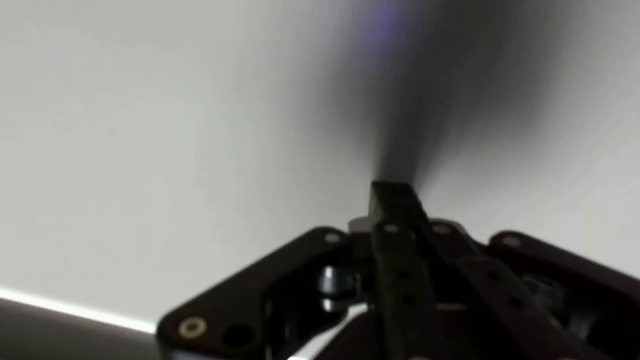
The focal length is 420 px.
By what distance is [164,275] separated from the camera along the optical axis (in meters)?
0.207

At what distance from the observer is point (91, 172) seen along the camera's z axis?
0.628ft

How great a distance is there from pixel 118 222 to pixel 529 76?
195mm

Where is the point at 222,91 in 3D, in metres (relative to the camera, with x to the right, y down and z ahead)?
(-0.042, -0.039, 0.181)

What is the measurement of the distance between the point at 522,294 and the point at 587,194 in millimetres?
130

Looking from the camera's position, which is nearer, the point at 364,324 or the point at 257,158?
the point at 364,324

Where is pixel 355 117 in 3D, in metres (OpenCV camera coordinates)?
(0.015, -0.028, 0.185)

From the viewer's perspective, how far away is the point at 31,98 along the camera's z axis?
0.182 m

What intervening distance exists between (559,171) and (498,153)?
0.095 feet

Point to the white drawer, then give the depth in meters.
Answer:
(107, 115), 0.184 meters

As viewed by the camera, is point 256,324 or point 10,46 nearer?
point 256,324

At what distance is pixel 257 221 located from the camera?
0.199 metres

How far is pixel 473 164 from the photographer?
0.628ft

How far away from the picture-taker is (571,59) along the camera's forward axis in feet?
0.579

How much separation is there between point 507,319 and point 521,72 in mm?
128

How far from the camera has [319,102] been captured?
0.183 m

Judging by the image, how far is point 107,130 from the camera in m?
0.186
